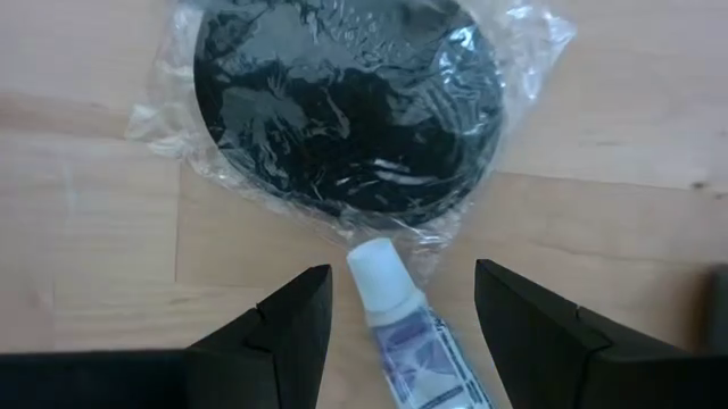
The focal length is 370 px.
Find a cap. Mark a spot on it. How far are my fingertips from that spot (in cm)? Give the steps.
Where the fingertips would meet: at (401, 272), depth ≈ 11.0 cm
Cap: at (382, 278), depth ≈ 11.3 cm
Forward = object depth - fingertip depth = 11.3 - 11.0 = 0.3 cm
Right of the fingertips ≈ -0.5 cm
Down from the fingertips ≈ 0.3 cm
Distance = √(forward² + right² + down²) = √(0.3² + (-0.5)² + 0.3²) = 0.7 cm
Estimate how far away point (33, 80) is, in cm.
11.8
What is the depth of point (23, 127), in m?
0.12
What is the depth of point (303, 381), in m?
0.08
